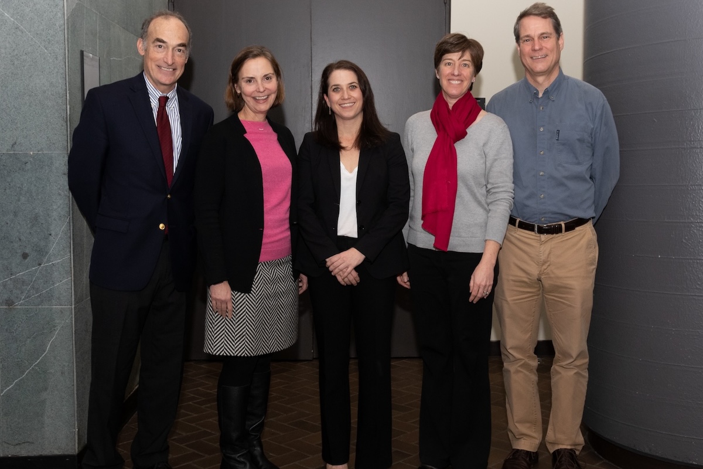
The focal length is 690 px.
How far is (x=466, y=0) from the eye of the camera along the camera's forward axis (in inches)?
224

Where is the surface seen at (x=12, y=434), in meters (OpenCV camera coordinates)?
(-1.75, 1.03, 3.54)

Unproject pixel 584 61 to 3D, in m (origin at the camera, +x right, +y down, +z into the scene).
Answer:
(1.33, -0.98, 3.91)

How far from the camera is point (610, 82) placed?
364 centimetres

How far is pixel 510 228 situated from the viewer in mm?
3504

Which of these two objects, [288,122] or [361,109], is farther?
[288,122]

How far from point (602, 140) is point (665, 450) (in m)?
1.59

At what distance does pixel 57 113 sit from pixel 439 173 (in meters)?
1.91

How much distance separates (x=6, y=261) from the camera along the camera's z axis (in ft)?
11.4

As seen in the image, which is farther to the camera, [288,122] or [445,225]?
[288,122]

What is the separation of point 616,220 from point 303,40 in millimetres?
3106

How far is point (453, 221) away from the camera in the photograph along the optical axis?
10.6ft

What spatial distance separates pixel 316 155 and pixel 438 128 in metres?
0.60

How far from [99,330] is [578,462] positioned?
2.48 m

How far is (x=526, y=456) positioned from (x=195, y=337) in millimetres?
3196

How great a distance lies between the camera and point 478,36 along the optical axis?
5715mm

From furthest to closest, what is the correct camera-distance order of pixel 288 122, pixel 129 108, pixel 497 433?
pixel 288 122, pixel 497 433, pixel 129 108

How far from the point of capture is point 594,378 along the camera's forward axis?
3.80 meters

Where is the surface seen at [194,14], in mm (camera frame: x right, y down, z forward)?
(-1276, -1786, 5594)

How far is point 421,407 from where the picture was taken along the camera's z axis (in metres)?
3.46

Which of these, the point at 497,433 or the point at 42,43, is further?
the point at 497,433

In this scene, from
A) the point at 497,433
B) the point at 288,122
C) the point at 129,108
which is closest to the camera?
the point at 129,108

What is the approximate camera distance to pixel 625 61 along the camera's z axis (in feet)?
11.6
